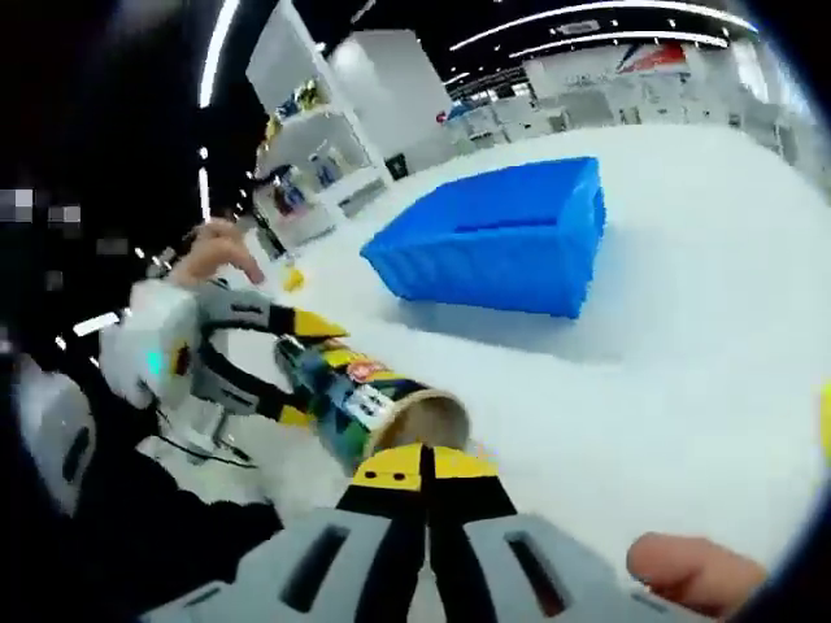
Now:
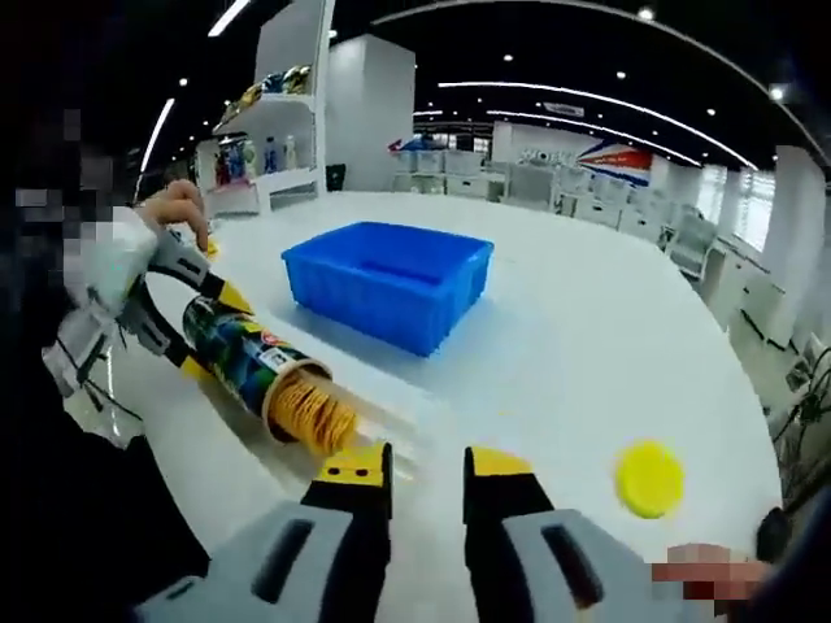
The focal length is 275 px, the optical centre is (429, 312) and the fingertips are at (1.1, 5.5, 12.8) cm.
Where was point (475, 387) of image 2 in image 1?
[648, 333]
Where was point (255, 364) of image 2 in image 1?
[342, 415]
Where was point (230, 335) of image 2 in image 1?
[313, 376]
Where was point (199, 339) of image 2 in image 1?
[293, 383]
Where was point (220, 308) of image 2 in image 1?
[303, 341]
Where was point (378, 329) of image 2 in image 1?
[502, 298]
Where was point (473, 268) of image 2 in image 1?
[588, 191]
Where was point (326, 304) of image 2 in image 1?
[428, 287]
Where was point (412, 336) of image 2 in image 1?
[549, 294]
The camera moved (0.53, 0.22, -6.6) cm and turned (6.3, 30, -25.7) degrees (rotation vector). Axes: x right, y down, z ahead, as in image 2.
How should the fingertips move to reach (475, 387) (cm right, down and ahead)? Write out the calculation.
In image 1: (648, 333)
Lens distortion: too large to triangulate
Depth ≈ 23.7 cm
Right of the camera ≈ 4.2 cm
Down from the camera ≈ 6.7 cm
Offset = (right, down, depth) − fingertips = (4.2, 6.7, 23.7) − (1.1, 5.5, 12.8) = (3.1, 1.2, 10.9) cm
Is that point where the fingertips would close? no
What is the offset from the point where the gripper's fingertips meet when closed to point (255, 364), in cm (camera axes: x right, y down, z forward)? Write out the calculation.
In image 1: (342, 415)
Lens distortion: too large to triangulate
Depth ≈ 15.8 cm
Right of the camera ≈ -11.9 cm
Down from the camera ≈ 3.5 cm
Offset = (right, down, depth) − fingertips = (-11.9, 3.5, 15.8) − (1.1, 5.5, 12.8) = (-13.0, -2.0, 3.0) cm
Is that point where the fingertips would close? no
